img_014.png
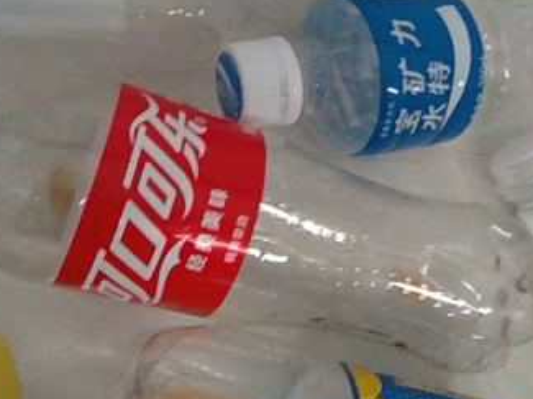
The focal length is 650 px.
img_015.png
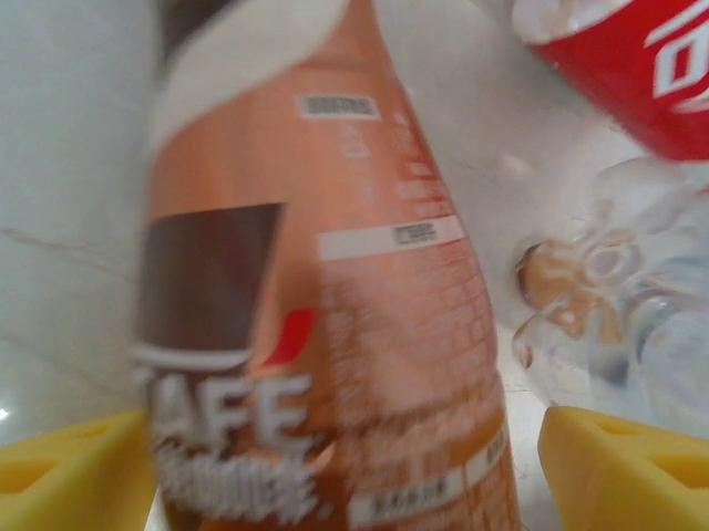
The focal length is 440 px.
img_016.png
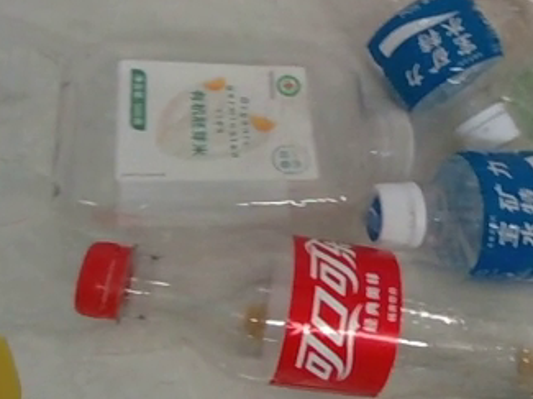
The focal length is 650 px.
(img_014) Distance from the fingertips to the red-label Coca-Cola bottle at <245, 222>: nine centimetres.
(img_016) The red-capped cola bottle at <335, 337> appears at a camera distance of twenty-four centimetres.
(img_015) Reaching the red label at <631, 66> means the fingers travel five centimetres right, seven centimetres up and two centimetres forward.
